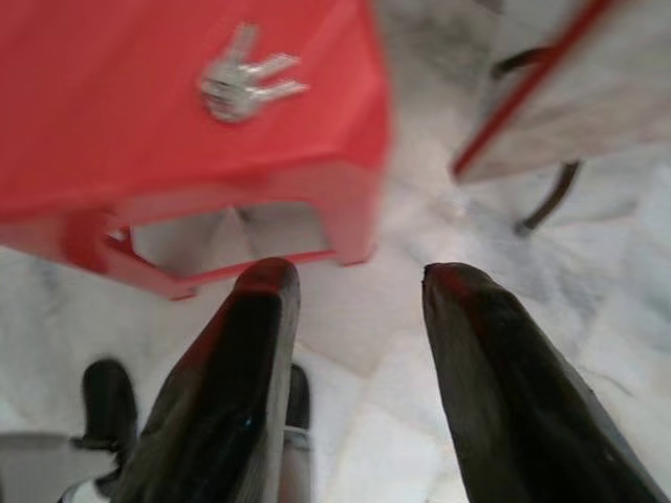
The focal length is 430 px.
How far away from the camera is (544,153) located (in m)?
0.371

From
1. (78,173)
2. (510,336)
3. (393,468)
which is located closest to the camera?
(510,336)

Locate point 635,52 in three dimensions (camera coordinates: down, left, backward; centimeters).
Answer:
(-9.2, -14.5, -19.9)

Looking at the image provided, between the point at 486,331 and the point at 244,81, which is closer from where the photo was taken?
the point at 486,331

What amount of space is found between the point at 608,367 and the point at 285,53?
27.63 inches

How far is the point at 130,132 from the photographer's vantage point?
0.755 feet

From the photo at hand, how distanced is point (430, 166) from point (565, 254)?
0.264 m

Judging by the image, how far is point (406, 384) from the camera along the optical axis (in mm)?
645

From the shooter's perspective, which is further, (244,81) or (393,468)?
(393,468)

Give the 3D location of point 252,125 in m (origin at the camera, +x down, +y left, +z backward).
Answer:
(-0.066, 0.044, -0.232)

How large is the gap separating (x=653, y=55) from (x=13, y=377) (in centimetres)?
83.3

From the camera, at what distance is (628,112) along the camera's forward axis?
0.308m

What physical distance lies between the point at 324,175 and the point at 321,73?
0.186 ft

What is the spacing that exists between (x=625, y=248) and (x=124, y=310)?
812mm

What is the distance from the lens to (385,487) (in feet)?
2.058

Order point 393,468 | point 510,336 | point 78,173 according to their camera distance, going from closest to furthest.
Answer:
point 510,336 < point 78,173 < point 393,468

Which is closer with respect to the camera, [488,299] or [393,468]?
[488,299]

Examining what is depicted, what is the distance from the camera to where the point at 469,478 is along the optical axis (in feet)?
0.240

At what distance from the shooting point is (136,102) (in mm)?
231

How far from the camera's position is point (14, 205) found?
0.744ft

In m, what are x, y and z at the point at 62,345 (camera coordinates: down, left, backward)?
(0.155, 0.415, -0.643)

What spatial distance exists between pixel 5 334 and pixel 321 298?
487 millimetres

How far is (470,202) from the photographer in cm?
68.2
